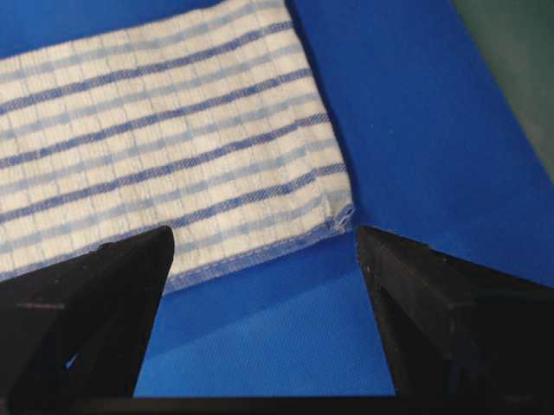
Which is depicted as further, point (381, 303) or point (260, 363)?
point (260, 363)

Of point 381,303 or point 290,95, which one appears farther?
point 290,95

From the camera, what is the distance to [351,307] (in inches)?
10.06

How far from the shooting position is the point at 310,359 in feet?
0.811

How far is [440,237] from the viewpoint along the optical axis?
268mm

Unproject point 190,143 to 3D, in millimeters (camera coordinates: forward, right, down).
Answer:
(273, -41, -35)

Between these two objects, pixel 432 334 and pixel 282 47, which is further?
pixel 282 47

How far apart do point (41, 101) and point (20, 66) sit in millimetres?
23

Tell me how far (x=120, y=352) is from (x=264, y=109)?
178 mm

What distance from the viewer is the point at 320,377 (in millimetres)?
245

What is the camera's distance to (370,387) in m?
0.245

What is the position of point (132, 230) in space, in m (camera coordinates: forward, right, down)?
(0.258, -0.065, 0.007)

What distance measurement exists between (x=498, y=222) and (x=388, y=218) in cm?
5.4

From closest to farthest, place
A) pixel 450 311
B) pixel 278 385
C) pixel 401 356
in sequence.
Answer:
pixel 450 311 → pixel 401 356 → pixel 278 385

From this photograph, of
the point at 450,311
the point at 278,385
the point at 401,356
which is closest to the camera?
the point at 450,311

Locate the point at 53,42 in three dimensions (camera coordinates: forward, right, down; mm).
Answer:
(289, -113, -89)

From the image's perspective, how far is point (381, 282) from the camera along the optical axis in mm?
139

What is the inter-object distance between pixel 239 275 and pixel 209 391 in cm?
5.2

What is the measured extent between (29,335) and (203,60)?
229 millimetres

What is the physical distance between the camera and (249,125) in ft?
0.913

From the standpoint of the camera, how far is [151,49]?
0.945 feet

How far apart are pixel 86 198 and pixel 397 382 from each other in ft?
0.585

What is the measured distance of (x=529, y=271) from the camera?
0.873 feet
